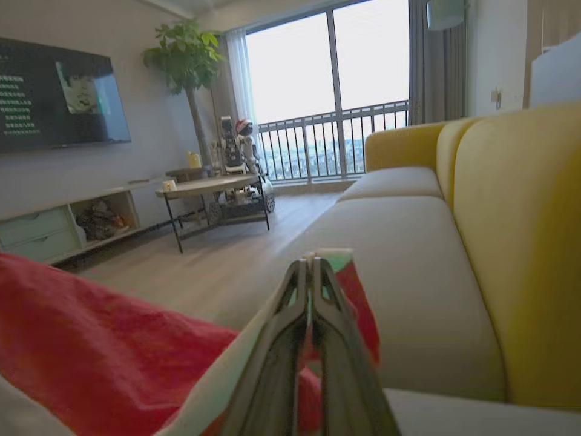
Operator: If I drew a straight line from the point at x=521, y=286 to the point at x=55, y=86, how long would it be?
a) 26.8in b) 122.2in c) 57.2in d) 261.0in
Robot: b) 122.2in
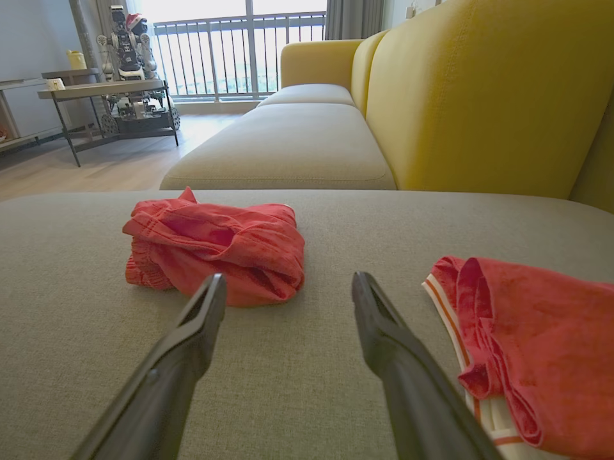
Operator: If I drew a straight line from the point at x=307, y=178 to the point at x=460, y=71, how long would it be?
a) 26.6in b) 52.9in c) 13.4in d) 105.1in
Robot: c) 13.4in
